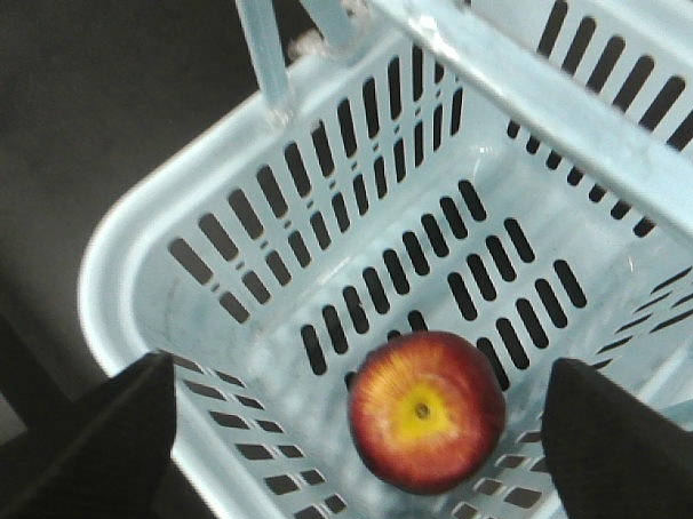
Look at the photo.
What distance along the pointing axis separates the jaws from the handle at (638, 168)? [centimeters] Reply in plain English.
About 3.2 cm along the axis.
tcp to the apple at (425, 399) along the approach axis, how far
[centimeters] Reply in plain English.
Something like 13.1 cm.
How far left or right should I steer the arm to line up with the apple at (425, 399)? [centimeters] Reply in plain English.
For the apple at (425, 399): 2.8 cm to the right.
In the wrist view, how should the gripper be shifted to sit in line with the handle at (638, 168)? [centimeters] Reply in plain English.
It needs 6.4 cm to the right and 4.2 cm up.
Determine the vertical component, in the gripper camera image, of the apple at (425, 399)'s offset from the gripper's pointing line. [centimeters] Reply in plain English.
Looks like 9.3 cm down.
